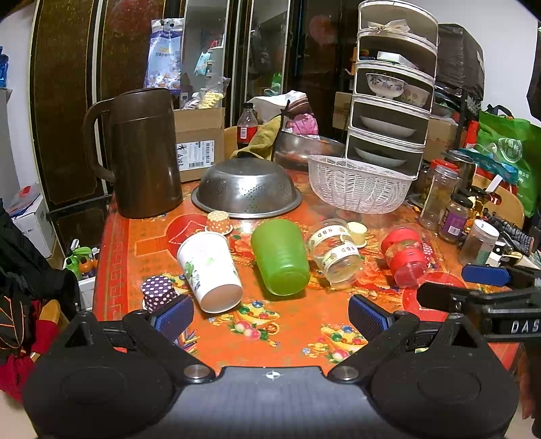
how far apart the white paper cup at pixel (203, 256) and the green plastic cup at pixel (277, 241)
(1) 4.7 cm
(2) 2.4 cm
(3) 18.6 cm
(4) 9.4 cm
4
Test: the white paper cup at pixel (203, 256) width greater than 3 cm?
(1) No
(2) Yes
2
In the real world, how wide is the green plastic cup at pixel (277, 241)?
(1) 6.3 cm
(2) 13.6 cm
1
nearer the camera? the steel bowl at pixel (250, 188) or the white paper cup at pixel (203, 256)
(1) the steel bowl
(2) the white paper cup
2
